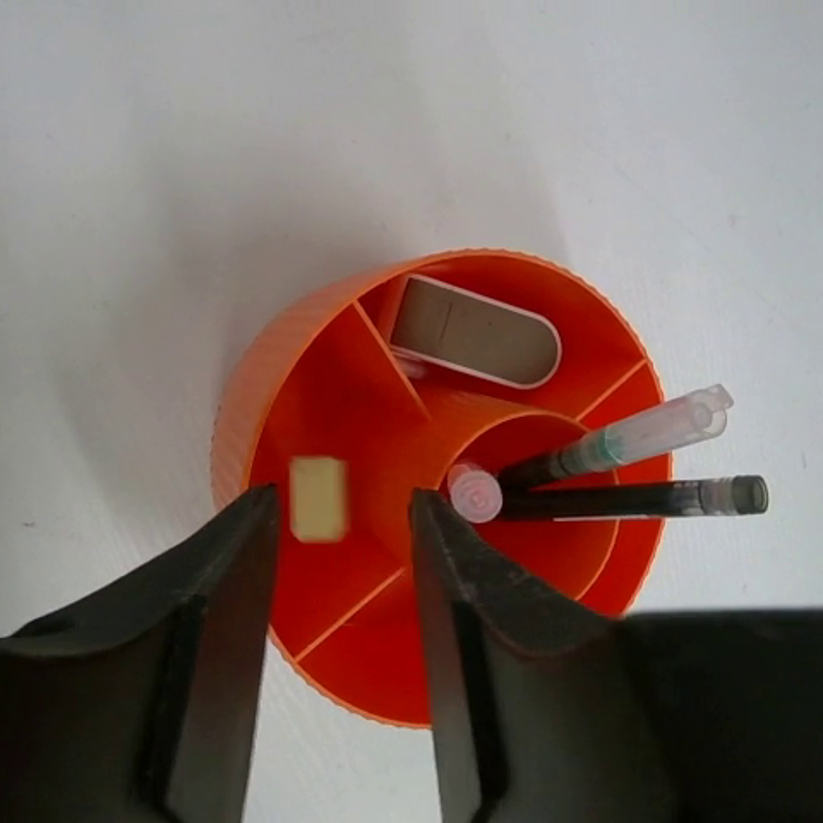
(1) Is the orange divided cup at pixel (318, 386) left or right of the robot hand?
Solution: Left.
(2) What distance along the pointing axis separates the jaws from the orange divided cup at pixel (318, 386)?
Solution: 3.3 inches.
